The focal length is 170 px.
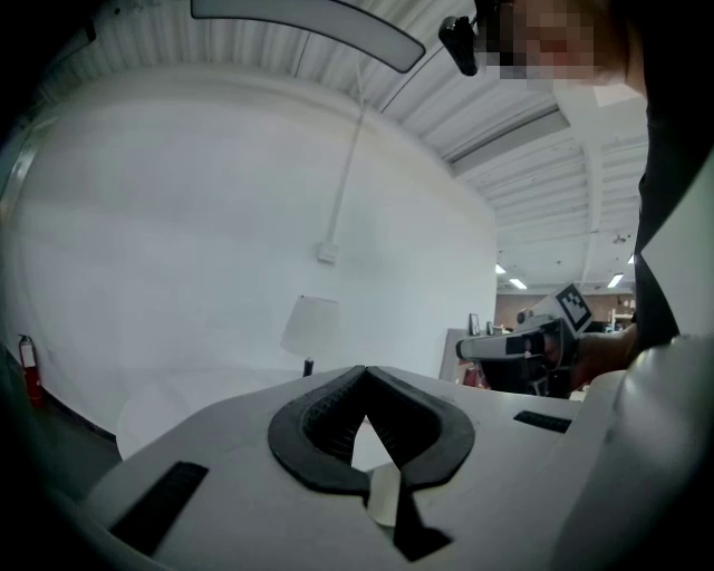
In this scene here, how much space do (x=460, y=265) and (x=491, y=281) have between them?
27.43 inches

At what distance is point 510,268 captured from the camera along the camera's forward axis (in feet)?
11.088

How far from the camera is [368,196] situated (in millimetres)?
920

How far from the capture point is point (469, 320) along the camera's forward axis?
1360 millimetres

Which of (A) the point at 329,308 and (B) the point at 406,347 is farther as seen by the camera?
(B) the point at 406,347

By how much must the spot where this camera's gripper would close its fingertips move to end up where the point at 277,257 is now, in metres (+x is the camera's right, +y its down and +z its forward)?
(-0.381, -0.174, 0.590)

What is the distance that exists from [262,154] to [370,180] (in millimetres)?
620

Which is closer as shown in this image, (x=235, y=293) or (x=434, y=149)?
(x=235, y=293)

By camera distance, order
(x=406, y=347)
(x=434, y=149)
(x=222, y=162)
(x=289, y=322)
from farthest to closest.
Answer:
(x=434, y=149)
(x=406, y=347)
(x=222, y=162)
(x=289, y=322)

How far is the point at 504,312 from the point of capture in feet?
13.106

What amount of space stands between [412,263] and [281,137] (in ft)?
3.500

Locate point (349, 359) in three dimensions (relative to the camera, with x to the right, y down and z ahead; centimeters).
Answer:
(-6.1, 39.8, 84.1)

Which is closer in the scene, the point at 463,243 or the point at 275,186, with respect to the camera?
the point at 275,186

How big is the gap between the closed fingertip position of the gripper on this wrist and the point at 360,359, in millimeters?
840

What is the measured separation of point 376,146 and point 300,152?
0.536 meters

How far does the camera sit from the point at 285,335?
50.9 centimetres

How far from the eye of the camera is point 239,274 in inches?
24.60

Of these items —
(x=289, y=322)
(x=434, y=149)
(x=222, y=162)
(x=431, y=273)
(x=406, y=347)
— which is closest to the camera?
(x=289, y=322)

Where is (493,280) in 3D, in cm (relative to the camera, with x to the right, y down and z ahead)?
(150.9, -4.1, 164.2)

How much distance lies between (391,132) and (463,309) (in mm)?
1567

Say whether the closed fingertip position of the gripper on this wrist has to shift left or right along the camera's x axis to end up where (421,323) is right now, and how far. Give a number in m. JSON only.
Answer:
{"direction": "right", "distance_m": 0.391}

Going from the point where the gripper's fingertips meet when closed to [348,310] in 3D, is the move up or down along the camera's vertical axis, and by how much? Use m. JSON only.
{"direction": "down", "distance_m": 0.082}

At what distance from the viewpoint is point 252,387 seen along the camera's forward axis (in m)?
0.492

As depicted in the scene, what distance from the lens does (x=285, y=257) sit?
2.347ft

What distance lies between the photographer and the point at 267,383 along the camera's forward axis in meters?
0.548

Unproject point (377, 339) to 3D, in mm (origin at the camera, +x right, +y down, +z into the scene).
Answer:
(92, 313, 920)

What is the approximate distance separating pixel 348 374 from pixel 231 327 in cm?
75.1
